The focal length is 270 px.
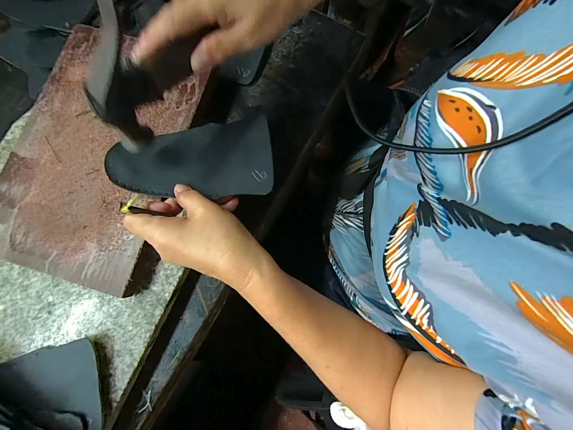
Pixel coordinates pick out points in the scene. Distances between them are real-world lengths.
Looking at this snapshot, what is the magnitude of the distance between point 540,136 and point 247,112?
28.5 centimetres

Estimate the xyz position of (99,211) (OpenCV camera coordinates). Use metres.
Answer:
(-0.196, -0.004, 0.280)

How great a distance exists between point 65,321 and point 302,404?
0.329 meters

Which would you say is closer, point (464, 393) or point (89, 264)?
point (464, 393)

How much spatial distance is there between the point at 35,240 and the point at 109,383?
0.535ft

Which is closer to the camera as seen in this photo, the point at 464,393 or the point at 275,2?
the point at 464,393

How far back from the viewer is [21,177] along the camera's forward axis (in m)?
0.288

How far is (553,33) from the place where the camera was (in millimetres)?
164

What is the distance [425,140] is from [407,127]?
0.038 metres

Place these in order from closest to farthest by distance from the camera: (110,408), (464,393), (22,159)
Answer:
1. (464,393)
2. (110,408)
3. (22,159)

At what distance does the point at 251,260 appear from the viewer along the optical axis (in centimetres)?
22.5

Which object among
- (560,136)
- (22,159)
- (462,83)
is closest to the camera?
(560,136)

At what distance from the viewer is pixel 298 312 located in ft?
0.768

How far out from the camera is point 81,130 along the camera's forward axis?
297 millimetres

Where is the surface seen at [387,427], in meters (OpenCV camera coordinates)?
(0.091, 0.192, 0.242)

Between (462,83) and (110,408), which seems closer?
(462,83)

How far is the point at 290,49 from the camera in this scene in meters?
0.352

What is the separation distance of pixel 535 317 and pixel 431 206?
0.345 feet

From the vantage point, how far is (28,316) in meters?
0.282

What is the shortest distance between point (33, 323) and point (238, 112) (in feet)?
1.062

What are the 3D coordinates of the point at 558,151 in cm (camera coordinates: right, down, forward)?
(15.2, -3.6, 14.9)

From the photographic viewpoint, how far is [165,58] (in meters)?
0.220

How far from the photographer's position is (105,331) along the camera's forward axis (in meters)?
0.277
